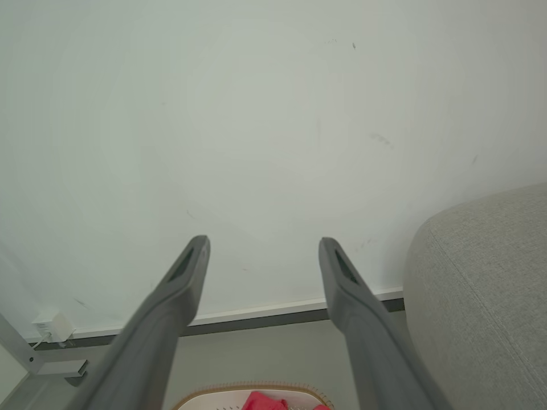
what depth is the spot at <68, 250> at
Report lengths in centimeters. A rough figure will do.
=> Looks like 72 cm.
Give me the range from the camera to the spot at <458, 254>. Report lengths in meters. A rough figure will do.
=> 0.34 m, roughly.
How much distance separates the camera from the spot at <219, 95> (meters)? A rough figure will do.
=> That's 0.52 m.
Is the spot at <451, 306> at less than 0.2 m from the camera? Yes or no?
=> No
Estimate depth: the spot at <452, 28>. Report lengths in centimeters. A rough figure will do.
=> Somewhere near 44 cm.
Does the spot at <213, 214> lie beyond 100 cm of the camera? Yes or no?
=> No
